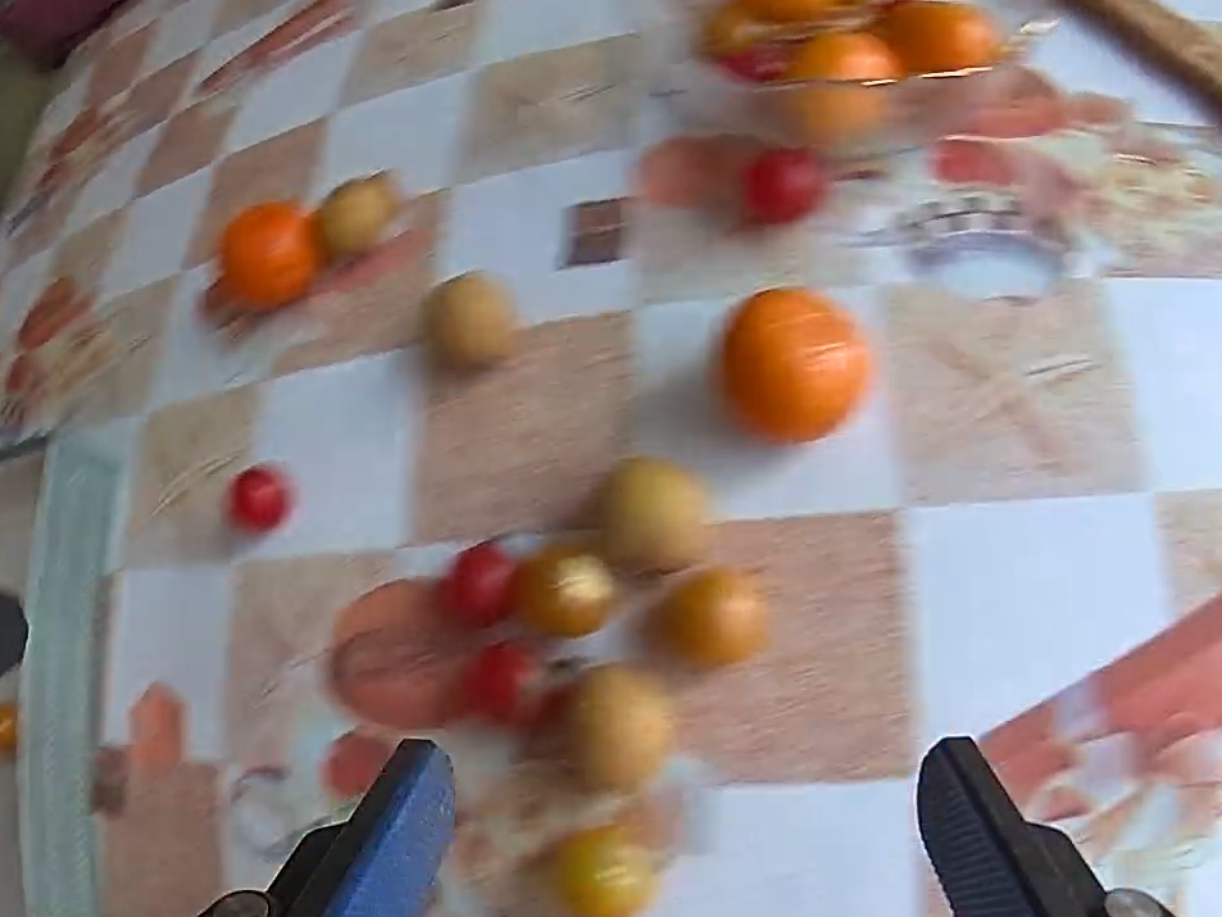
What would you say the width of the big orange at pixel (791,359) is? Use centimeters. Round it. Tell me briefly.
roughly 3cm
